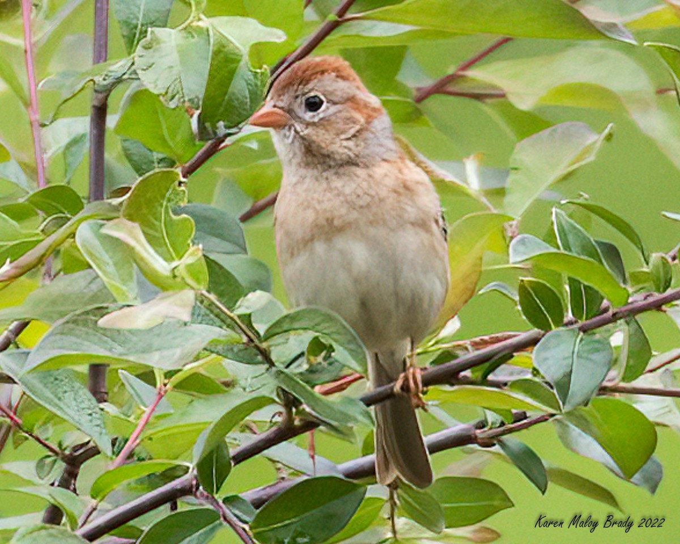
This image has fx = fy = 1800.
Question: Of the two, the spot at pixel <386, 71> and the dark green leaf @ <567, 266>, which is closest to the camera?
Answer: dark green leaf @ <567, 266>

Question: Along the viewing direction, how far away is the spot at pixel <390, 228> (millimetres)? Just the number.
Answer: 597

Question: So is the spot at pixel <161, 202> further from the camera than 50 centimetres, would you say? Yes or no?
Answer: no

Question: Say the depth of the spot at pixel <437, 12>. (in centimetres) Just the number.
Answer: 47.1

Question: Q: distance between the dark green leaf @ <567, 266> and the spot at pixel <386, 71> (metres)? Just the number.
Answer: 0.145

